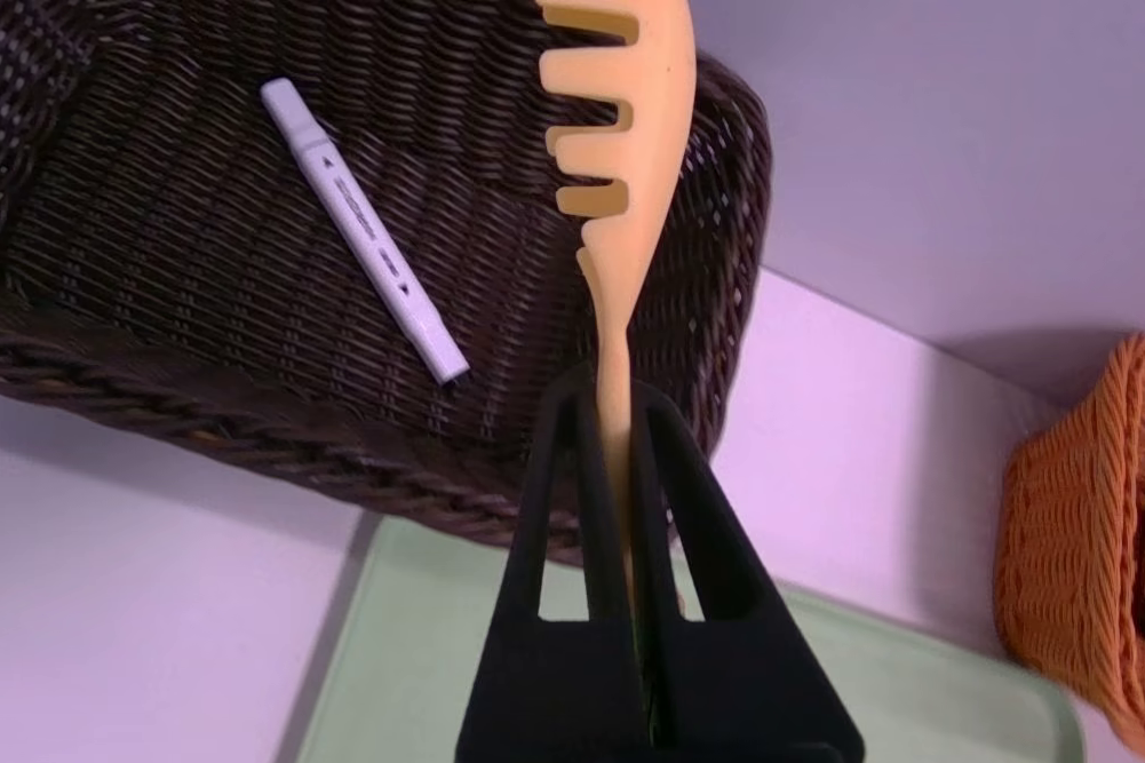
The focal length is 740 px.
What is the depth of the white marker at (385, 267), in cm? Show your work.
Actual size ~ 14.8 cm
Opposite edges: (270, 80), (455, 379)
Apparent size = sqrt((455 - 270)**2 + (379 - 80)**2) = 352 px
Depth = focal length * actual size / apparent size = 740 * 14.8 / 352 = 31.1 cm
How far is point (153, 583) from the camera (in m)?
0.28
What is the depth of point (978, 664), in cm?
38.7
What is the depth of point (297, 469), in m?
0.21
